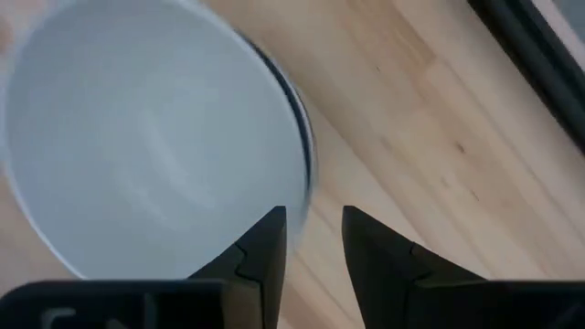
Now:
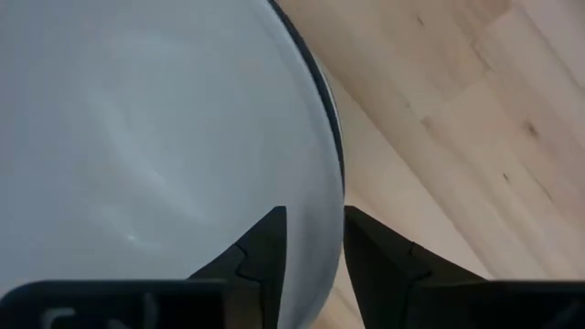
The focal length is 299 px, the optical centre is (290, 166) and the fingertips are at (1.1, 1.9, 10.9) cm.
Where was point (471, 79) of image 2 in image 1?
[414, 109]
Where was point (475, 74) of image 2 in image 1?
[417, 105]
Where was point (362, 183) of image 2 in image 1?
[334, 186]
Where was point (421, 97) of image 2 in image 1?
[380, 121]
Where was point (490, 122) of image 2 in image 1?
[430, 141]
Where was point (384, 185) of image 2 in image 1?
[351, 188]
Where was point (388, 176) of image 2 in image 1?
[355, 182]
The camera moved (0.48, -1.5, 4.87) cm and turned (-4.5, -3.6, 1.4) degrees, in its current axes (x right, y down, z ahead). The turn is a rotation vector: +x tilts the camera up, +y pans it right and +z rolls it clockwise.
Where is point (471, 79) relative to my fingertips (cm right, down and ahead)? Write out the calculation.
Match in image 1: (414, 109)
Lens distortion: small
With the camera's turn undone = (414, 109) rotated by (4.5, 3.6, -1.4) degrees = (437, 79)
Disparity in x = 437 - 471 = -34 px
Pixels from centre = 437 - 290 = 147 px
Depth = (focal length · move right - pixels from centre · move ahead) / disparity = (299 · 0.48 - 147 · 4.87) / (-34) = (143.52 - 715.89) / (-34) = -572.37 / (-34) = 16.8 cm
Right of the camera = (x - centre x) · depth / focal length = (471 - 290) · 16.8 / 299 = 10.2 cm
Down from the camera = (y - centre y) · depth / focal length = (79 - 166) · 16.8 / 299 = -4.9 cm
From the fingertips = (right, down, depth) - fingertips = (10.2, -4.9, 16.8) - (1.1, 1.9, 10.9) = (9.1, -6.8, 5.9) cm
Would the fingertips close on that exact spot? no
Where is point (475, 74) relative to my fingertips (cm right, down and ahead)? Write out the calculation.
Match in image 1: (417, 105)
Lens distortion: small
With the camera's turn undone = (417, 105) rotated by (4.5, 3.6, -1.4) degrees = (441, 74)
Disparity in x = 441 - 475 = -34 px
Pixels from centre = 441 - 290 = 151 px
Depth = (focal length · move right - pixels from centre · move ahead) / disparity = (299 · 0.48 - 151 · 4.87) / (-34) = (143.52 - 735.37) / (-34) = -591.85 / (-34) = 17.4 cm
Right of the camera = (x - centre x) · depth / focal length = (475 - 290) · 17.4 / 299 = 10.8 cm
Down from the camera = (y - centre y) · depth / focal length = (74 - 166) · 17.4 / 299 = -5.4 cm
From the fingertips = (right, down, depth) - fingertips = (10.8, -5.4, 17.4) - (1.1, 1.9, 10.9) = (9.7, -7.3, 6.5) cm
Would the fingertips close on that exact spot? no
